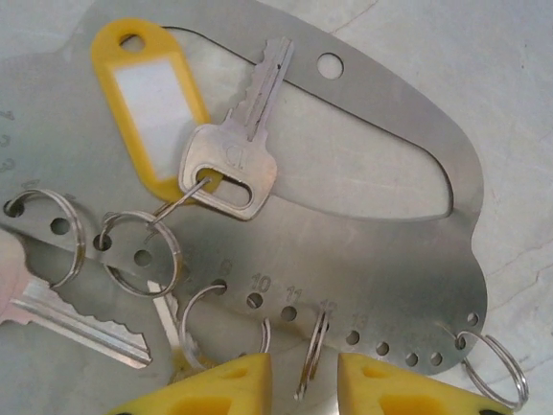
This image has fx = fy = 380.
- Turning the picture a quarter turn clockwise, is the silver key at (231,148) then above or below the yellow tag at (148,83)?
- below
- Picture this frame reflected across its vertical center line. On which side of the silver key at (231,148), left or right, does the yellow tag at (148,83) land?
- right
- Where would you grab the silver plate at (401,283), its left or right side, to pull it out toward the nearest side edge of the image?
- right
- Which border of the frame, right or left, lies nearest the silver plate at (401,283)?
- right
